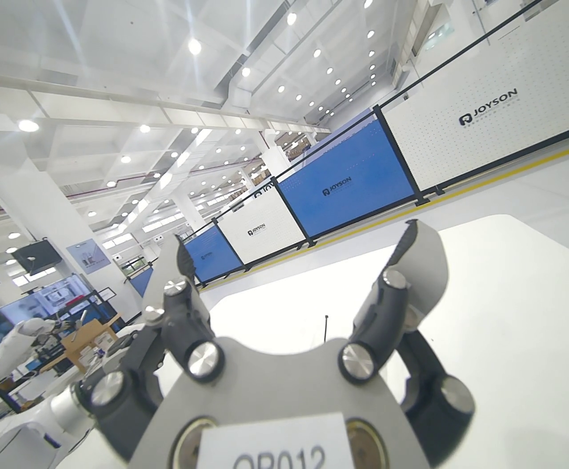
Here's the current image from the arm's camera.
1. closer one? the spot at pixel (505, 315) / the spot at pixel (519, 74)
The spot at pixel (505, 315).
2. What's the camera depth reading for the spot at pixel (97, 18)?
9.2 feet.
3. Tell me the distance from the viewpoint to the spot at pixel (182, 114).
15.9 feet.
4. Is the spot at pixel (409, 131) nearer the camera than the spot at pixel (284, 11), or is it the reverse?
The spot at pixel (409, 131).
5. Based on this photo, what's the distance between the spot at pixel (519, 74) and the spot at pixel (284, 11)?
13.5 feet.
